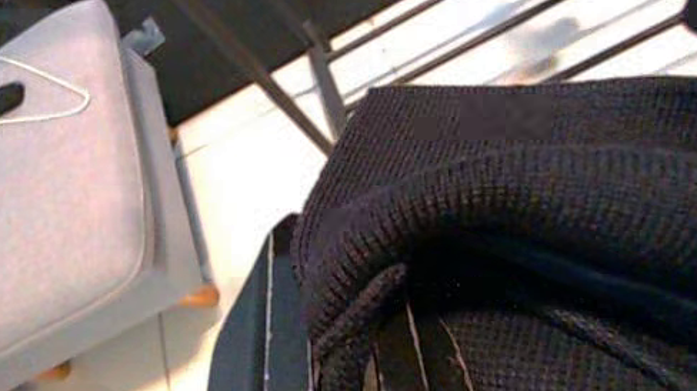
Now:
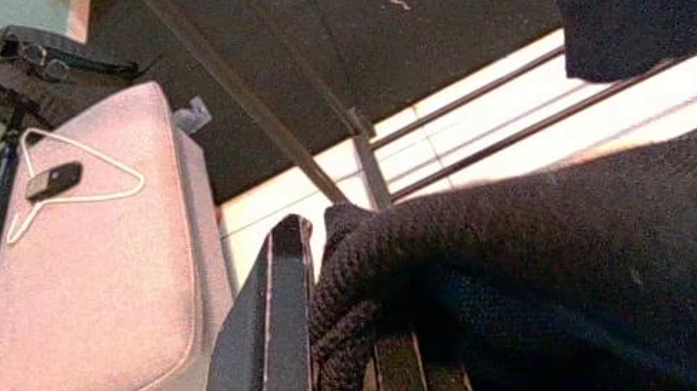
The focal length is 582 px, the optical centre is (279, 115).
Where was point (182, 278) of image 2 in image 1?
[131, 194]
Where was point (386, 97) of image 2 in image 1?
[341, 10]
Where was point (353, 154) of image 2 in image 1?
[309, 69]
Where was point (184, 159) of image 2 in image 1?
[133, 77]
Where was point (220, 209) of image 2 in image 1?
[176, 130]
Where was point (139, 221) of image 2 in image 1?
[84, 139]
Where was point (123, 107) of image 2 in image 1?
[66, 25]
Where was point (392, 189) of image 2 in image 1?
[347, 102]
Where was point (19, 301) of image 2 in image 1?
out of view
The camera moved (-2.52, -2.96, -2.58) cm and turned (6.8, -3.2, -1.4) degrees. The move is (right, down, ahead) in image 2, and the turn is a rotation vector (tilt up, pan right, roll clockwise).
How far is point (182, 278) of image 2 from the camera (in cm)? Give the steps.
Same point in image 1: (131, 194)
Lens distortion: small
Corrected for the turn = (131, 194) rotated by (-6.8, 3.2, 1.4) degrees = (159, 261)
Parallax in x = 159 - 182 = -23 px
Pixels from centre = 159 - 279 = -120 px
Depth = (focal length * move right - pixels from centre * move ahead) / parallax = (582 * (-2.52) - (-120) * (-2.58)) / (-23) = (-1466.64 - 309.6) / (-23) = -1776.24 / (-23) = 77.2 cm
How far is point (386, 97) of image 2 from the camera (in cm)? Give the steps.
Same point in image 1: (341, 10)
Lens distortion: small
Corrected for the turn = (341, 10) rotated by (-6.8, 3.2, 1.4) degrees = (375, 82)
Parallax in y = 82 - 97 = -15 px
Pixels from centre = 82 - 115 = -33 px
Depth = (focal length * move down - pixels from centre * move ahead) / parallax = (582 * (-2.96) - (-33) * (-2.58)) / (-15) = (-1722.72 - 85.14) / (-15) = -1807.86 / (-15) = 120.5 cm
